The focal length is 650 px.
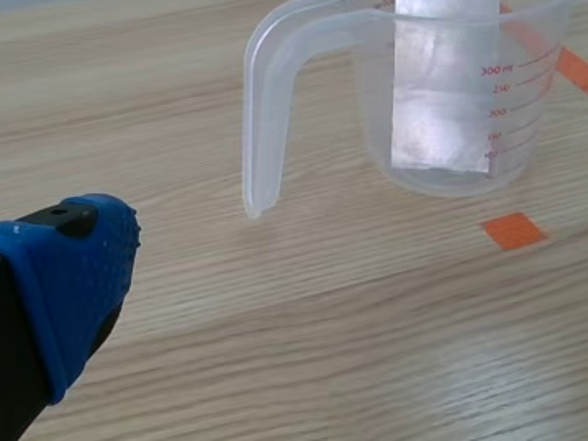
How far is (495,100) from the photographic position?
0.801 ft

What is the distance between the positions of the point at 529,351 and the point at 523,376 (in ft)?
0.036

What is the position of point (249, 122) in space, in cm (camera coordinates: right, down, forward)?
(-1.7, -3.9, 26.1)

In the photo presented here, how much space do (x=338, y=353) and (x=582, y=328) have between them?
0.084m

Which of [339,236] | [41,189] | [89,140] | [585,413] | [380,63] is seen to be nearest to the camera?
[585,413]

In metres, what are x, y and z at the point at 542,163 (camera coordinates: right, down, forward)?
(0.115, -0.027, 0.292)

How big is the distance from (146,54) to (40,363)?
14.60 inches

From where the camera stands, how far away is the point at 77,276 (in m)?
0.097

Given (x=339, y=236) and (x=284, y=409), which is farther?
(x=339, y=236)

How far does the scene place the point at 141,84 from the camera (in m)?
0.399

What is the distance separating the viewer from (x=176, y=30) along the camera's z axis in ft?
1.521

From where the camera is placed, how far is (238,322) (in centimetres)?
23.6

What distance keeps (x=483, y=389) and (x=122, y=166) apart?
0.689ft

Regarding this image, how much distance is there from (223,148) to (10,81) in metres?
0.178

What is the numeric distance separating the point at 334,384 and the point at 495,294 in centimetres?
7.0

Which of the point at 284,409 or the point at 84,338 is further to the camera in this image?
the point at 284,409

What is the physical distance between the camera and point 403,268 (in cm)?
24.8

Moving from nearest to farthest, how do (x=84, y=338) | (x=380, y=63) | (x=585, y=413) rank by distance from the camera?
(x=84, y=338), (x=585, y=413), (x=380, y=63)

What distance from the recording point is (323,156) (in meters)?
0.316

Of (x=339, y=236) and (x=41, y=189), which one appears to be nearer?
(x=339, y=236)

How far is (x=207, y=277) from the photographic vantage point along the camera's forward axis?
0.257 m

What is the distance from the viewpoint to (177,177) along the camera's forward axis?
1.033 ft

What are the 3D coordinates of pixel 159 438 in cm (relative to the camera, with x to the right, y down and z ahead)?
(-4.1, 6.8, 20.1)
